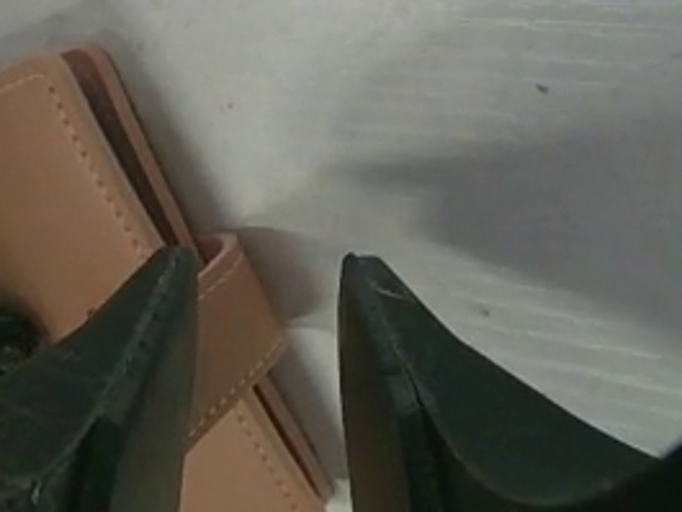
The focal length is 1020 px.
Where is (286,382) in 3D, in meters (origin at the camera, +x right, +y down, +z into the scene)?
(-0.011, 0.024, 0.198)

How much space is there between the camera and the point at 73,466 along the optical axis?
0.237ft

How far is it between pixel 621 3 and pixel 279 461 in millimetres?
105

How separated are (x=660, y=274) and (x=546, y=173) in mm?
20

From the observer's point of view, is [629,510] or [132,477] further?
[132,477]

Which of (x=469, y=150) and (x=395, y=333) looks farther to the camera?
(x=469, y=150)

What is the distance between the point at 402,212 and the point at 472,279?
15mm

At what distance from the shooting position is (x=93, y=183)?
0.17m

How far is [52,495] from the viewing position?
63 millimetres

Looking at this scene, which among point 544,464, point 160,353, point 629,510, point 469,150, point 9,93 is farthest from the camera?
point 9,93

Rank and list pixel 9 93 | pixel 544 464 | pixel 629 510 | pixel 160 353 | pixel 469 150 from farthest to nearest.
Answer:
pixel 9 93
pixel 469 150
pixel 160 353
pixel 544 464
pixel 629 510

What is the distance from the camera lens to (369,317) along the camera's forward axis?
11.4 cm

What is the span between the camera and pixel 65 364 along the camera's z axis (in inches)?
3.83

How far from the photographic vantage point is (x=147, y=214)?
178 mm

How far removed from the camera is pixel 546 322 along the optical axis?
155 mm

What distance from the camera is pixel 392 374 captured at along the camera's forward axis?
97mm

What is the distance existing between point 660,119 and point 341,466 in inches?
4.07

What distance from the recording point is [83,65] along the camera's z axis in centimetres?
17.3

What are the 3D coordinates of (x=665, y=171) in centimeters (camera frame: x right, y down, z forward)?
(4.1, -1.1, 13.1)

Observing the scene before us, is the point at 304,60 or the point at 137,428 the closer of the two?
the point at 137,428

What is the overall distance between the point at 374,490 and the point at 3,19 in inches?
5.01

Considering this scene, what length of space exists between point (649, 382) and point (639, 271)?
19 mm

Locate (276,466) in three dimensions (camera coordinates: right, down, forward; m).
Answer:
(-0.012, 0.038, 0.189)
